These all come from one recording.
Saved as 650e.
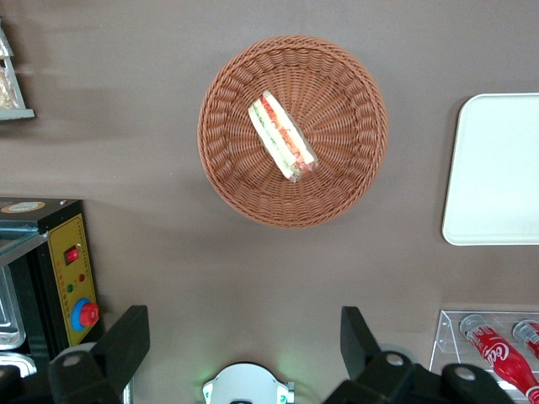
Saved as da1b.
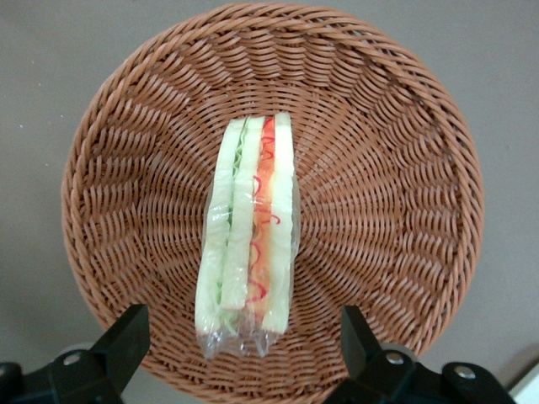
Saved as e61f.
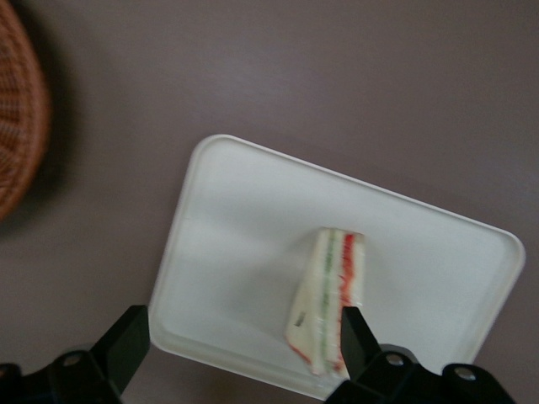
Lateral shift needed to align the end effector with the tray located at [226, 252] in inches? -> Left 1.5 inches.
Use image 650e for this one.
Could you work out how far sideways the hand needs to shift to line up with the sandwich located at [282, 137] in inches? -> Right 1.1 inches.
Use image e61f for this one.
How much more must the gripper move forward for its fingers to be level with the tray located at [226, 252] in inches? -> Approximately 8.2 inches.
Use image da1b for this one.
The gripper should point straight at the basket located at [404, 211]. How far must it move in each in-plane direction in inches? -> Right 4.8 inches / up 1.2 inches.
